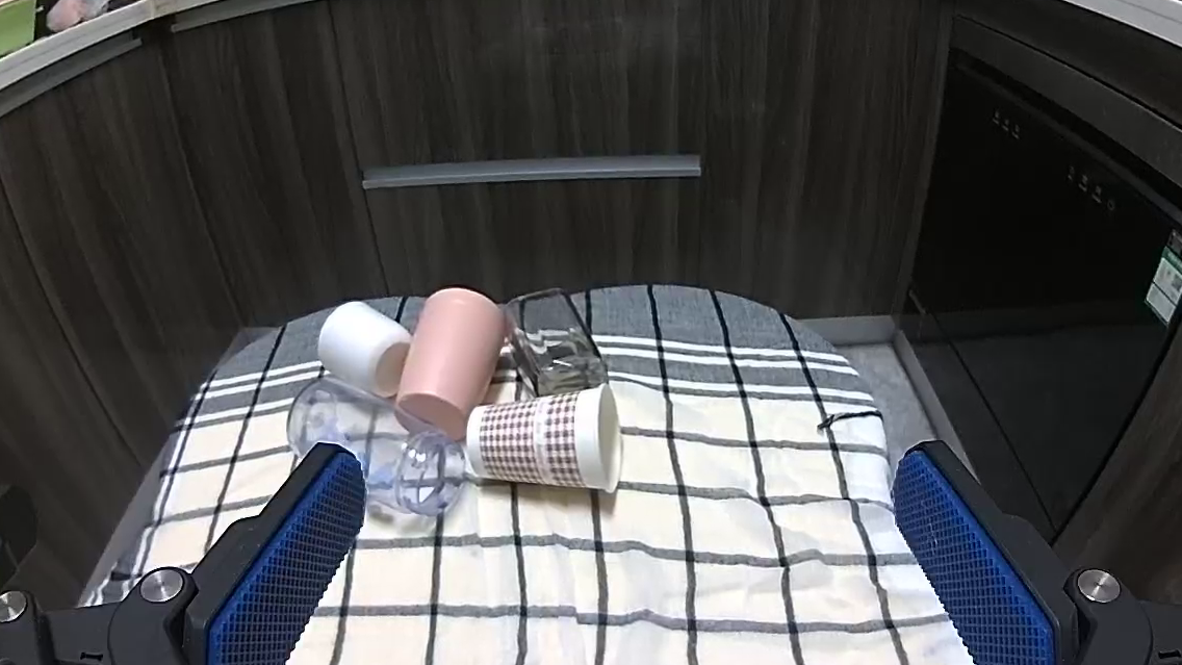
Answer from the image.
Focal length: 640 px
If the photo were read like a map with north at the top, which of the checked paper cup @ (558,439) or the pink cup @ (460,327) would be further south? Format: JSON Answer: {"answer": "the checked paper cup"}
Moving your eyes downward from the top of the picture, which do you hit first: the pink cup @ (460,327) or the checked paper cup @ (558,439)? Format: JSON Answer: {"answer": "the pink cup"}
